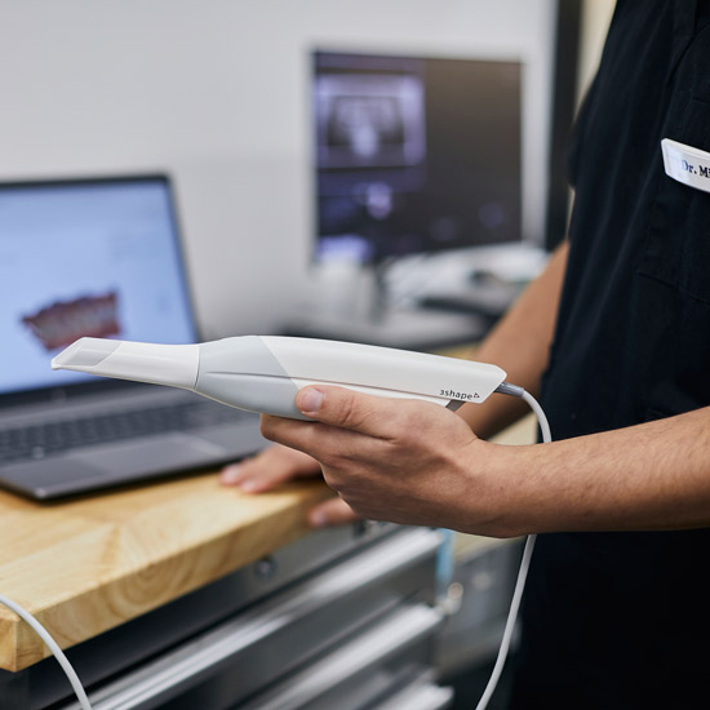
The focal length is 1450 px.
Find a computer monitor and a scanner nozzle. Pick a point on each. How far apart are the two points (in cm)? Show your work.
Computer monitor: at (413, 154), depth ≈ 193.6 cm
Scanner nozzle: at (133, 360), depth ≈ 99.7 cm
Gap across the image ≈ 35.8 cm
Depth gap = 193.6 - 99.7 = 93.9 cm
Distance = √(gap across the image² + depth gap²) = √(35.8² + 93.9²) = 100.5 cm
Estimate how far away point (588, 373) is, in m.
1.172
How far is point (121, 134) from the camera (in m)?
1.740
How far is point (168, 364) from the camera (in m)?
1.006
